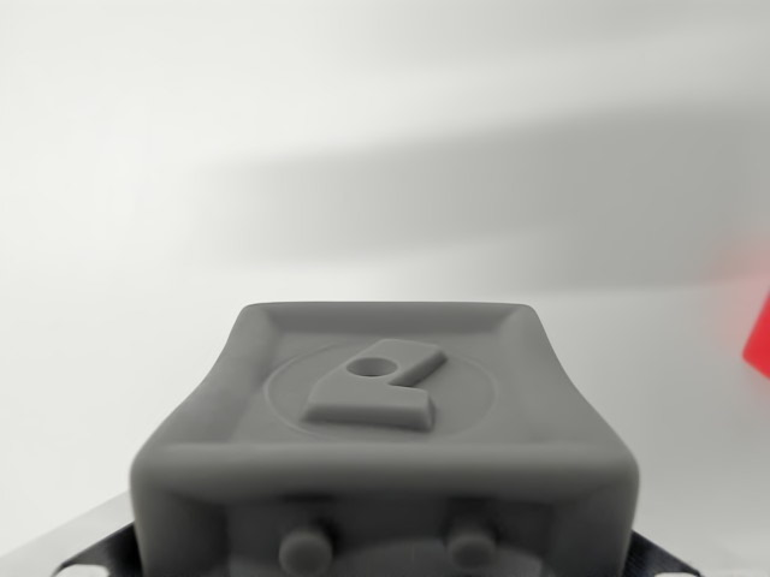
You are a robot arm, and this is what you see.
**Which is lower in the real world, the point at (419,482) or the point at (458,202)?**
The point at (458,202).

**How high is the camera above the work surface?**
240mm.

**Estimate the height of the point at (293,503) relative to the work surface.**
181mm.

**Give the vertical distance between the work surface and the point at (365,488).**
181mm.

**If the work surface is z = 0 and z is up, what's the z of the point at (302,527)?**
180mm.

